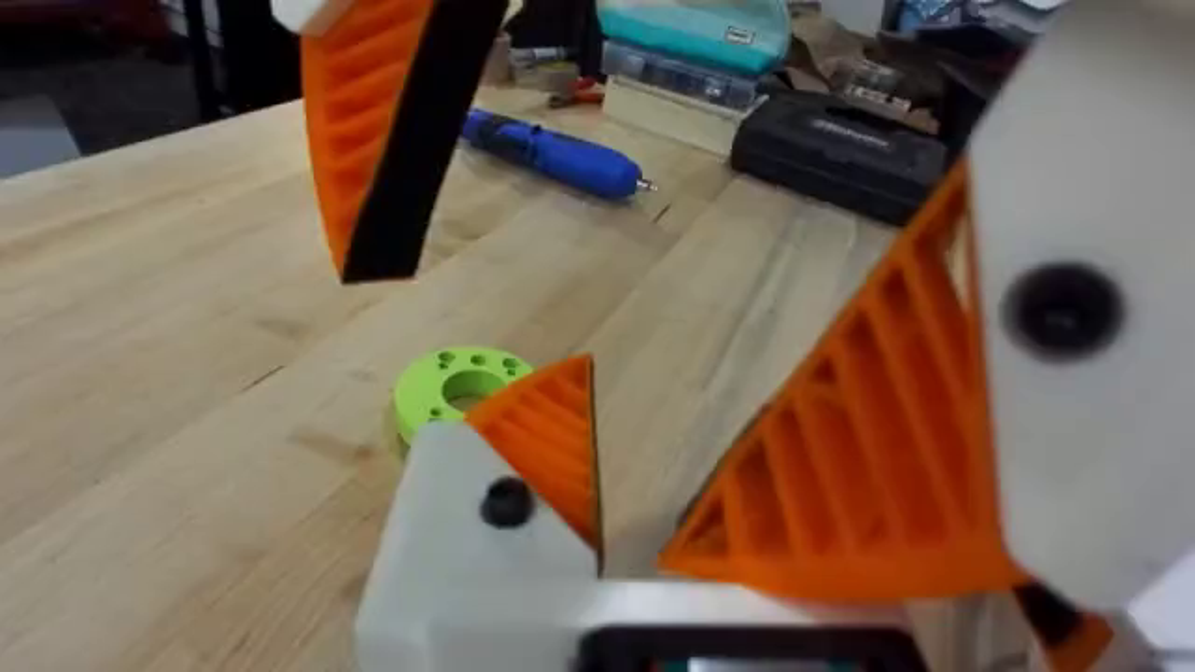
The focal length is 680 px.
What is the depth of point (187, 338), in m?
0.41
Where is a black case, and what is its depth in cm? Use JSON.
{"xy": [859, 159], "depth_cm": 69.7}
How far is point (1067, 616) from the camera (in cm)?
13.2
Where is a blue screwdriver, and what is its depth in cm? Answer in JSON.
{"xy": [559, 159], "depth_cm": 64.5}
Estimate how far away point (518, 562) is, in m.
0.12
